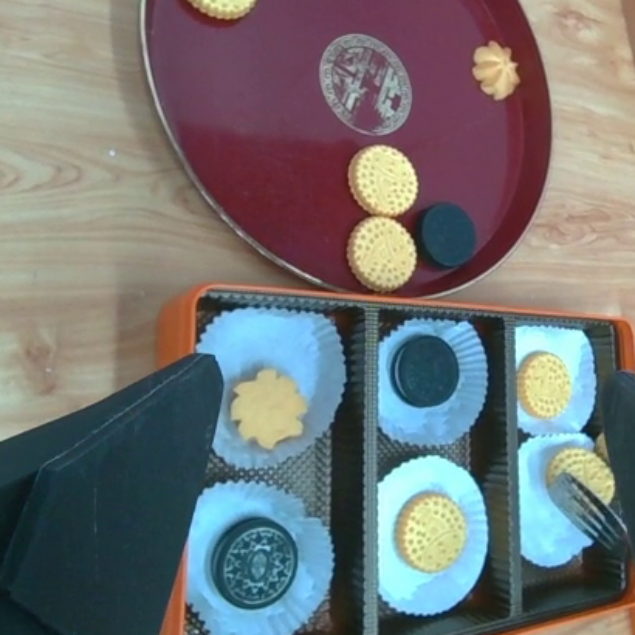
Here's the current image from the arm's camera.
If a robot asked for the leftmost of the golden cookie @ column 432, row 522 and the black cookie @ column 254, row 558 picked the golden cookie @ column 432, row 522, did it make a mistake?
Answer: yes
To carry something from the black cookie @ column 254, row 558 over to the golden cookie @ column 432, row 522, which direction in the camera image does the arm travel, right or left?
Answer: right
